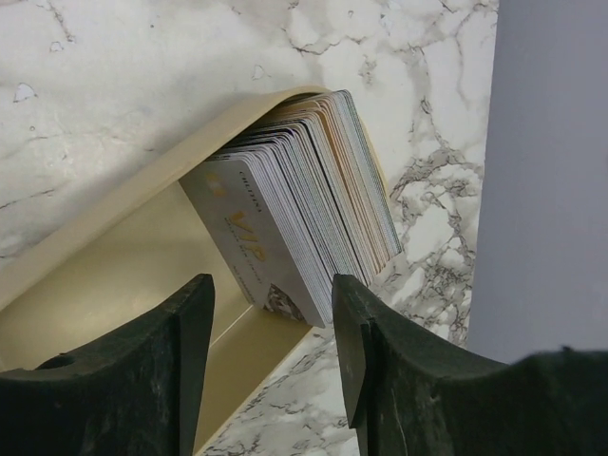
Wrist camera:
How far into the scene is the surface at (237, 142), counting from the camera in metres? Round it. Format: JSON Answer: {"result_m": 0.16}
Tell me the distance from the viewpoint to the surface at (154, 316). (in metres) Round it. Format: JSON Answer: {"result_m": 0.10}
What distance separates the surface at (154, 316) from the beige dish at (123, 276) in metres? Round it. Format: JSON Answer: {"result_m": 0.09}
